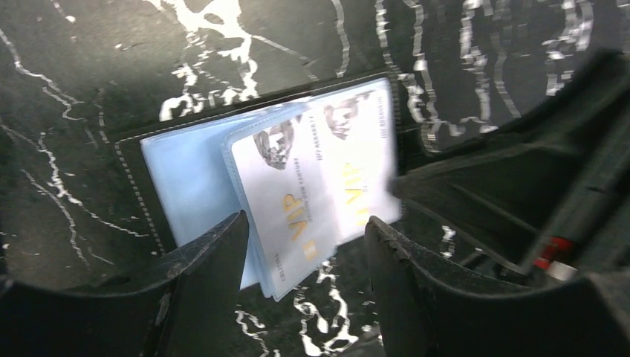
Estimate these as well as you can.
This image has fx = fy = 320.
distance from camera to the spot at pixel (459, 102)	22.3 cm
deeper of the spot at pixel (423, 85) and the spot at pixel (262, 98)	the spot at pixel (423, 85)
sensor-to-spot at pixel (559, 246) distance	15.0 cm
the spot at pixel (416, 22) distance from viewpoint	19.0 cm
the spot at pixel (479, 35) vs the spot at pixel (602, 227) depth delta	7.5 cm
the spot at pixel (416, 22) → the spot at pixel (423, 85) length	3.8 cm
